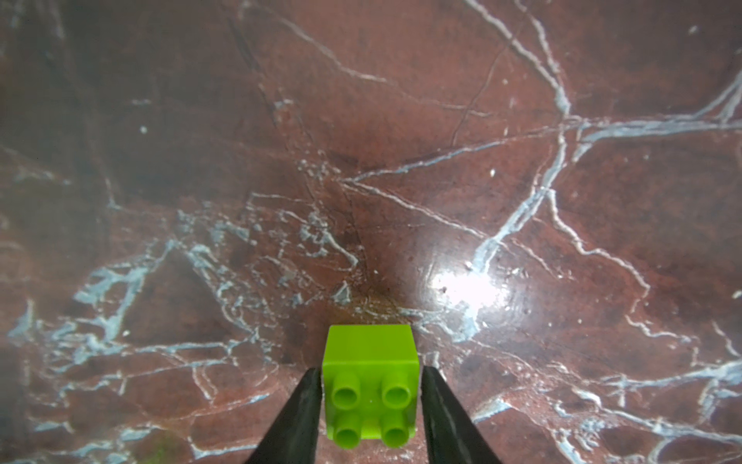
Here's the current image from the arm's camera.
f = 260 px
[INFO] width (the small lime green lego brick at (369, 363)): 1.2 inches
